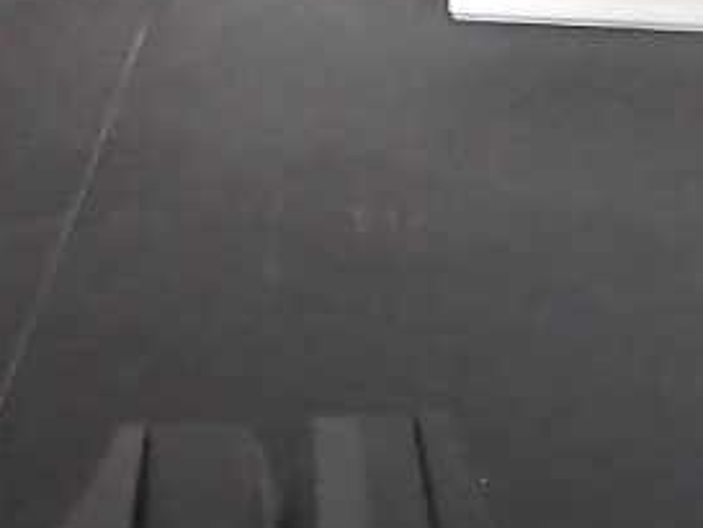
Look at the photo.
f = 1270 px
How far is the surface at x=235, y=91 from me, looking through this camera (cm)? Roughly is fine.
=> 51
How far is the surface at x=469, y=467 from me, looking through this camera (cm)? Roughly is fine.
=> 34
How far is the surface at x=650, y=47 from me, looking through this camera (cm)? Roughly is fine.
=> 56
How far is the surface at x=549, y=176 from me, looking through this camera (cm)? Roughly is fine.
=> 46
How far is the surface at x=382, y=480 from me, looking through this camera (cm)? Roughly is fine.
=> 10
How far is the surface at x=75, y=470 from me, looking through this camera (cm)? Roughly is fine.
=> 33
